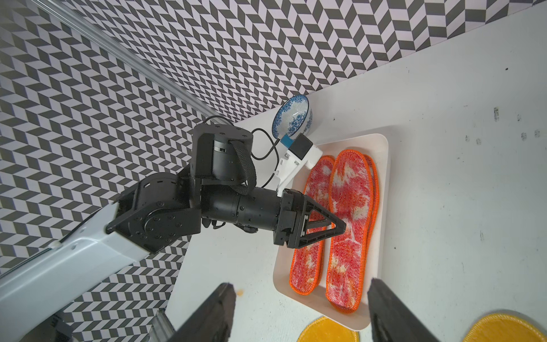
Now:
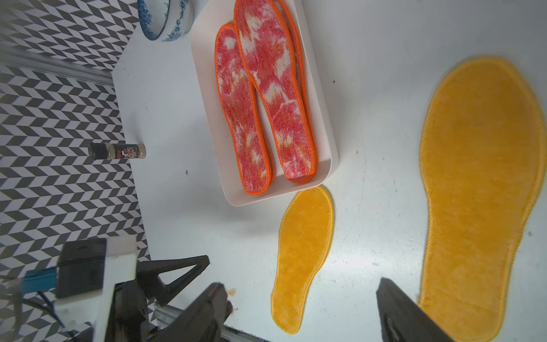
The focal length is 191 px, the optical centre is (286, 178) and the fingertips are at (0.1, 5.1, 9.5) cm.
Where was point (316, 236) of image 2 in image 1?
out of view
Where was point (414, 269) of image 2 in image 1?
out of view
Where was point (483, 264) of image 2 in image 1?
out of view
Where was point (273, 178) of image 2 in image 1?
[316, 288]
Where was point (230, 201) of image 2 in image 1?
[273, 280]
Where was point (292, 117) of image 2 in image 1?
[352, 254]
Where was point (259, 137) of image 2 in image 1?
[319, 249]
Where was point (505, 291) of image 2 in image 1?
out of view
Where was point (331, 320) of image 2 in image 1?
out of view
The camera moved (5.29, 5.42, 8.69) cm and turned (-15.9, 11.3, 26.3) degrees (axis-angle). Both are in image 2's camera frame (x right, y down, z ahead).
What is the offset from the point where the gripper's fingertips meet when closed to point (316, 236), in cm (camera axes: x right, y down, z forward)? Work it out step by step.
In image 1: out of view, so can't triangulate
Depth ~ 25.7 cm
Right of the camera ~ 4.0 cm
Down from the camera ~ 7.3 cm
Offset = (right, down, depth) - fingertips = (4.0, 7.3, 25.7) - (0.1, 5.1, 9.5) = (3.9, 2.2, 16.2) cm
Between the fingers? no
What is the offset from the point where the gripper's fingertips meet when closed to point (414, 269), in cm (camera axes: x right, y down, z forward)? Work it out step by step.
In image 1: out of view, so can't triangulate
Depth ~ 19.8 cm
Right of the camera ~ 13.2 cm
Down from the camera ~ 8.8 cm
Offset = (right, down, depth) - fingertips = (13.2, 8.8, 19.8) - (0.1, 5.1, 9.5) = (13.1, 3.7, 10.3) cm
Between the fingers? no
